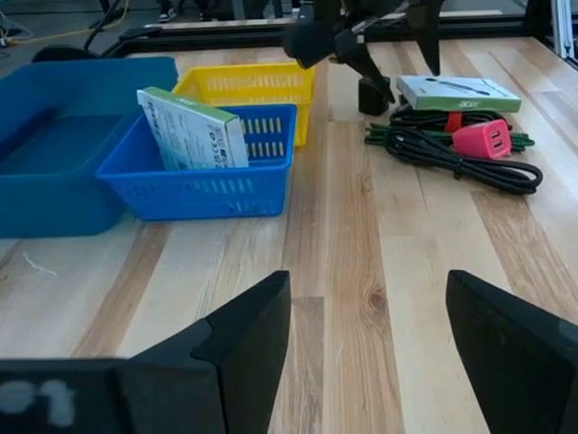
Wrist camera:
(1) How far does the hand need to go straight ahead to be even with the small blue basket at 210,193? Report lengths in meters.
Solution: Approximately 0.21 metres.
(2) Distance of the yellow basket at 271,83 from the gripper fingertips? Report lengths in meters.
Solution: Approximately 0.42 metres.
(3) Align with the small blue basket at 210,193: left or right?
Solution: Left.
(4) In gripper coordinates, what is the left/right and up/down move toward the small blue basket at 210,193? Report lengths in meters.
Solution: 0.11 metres to the left, then 0.03 metres down.
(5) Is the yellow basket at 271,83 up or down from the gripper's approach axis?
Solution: Up.
